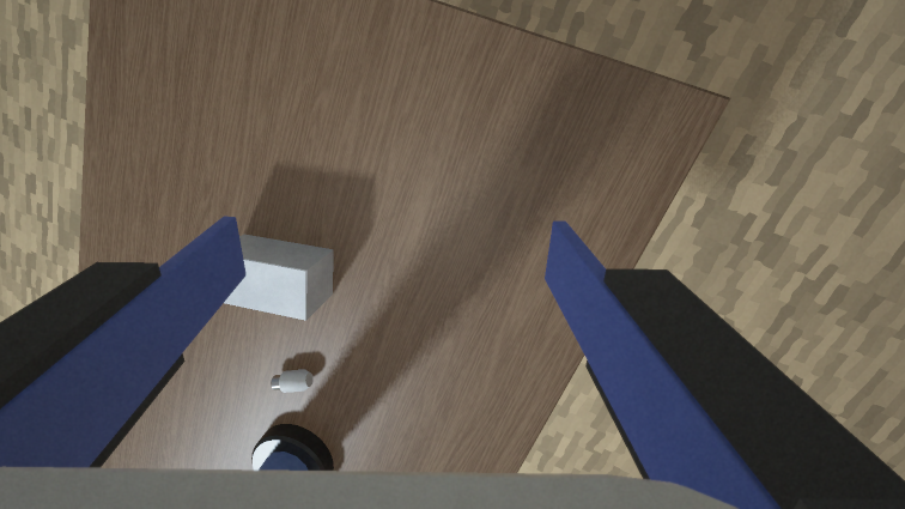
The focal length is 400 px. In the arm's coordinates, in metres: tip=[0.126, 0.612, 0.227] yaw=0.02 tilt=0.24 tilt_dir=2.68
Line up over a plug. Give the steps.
Plug: at (292, 381)
Where the gripper would land: (465, 167)
Error right in the image ≈ -0.160 m
Error up in the image ≈ -0.217 m
Image right, in the arm's axes = (cos(yaw), sin(yaw)) = (cos(0.02), sin(0.02)) = (1.000, 0.020)
Image up, in the arm's axes = (-sin(yaw), cos(yaw)) = (-0.020, 1.000)
Move = error right · image right + error up · image up = -0.160 · (1.000, 0.020) + (-0.217) · (-0.020, 1.000) = (-0.156, -0.220) m
Target = tip + move = (0.126, 0.612) + (-0.156, -0.220) = (-0.030, 0.392) m
Length of the move = √((-0.156)² + (-0.220)²) = 0.270 m
Lined up already (within 0.02 m)? 0.270 ≥ 0.02, so no
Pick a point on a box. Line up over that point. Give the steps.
Box: at (284, 277)
Where the gripper would land: (465, 167)
Error right in the image ≈ -0.139 m
Error up in the image ≈ -0.088 m
Image right, in the arm's axes = (cos(yaw), sin(yaw)) = (cos(0.02), sin(0.02)) = (1.000, 0.020)
Image up, in the arm's axes = (-sin(yaw), cos(yaw)) = (-0.020, 1.000)
Move = error right · image right + error up · image up = -0.139 · (1.000, 0.020) + (-0.088) · (-0.020, 1.000) = (-0.137, -0.091) m
Target = tip + move = (0.126, 0.612) + (-0.137, -0.091) = (-0.011, 0.521) m
Length of the move = √((-0.137)² + (-0.091)²) = 0.164 m
Lined up already (within 0.02 m)? 0.164 ≥ 0.02, so no
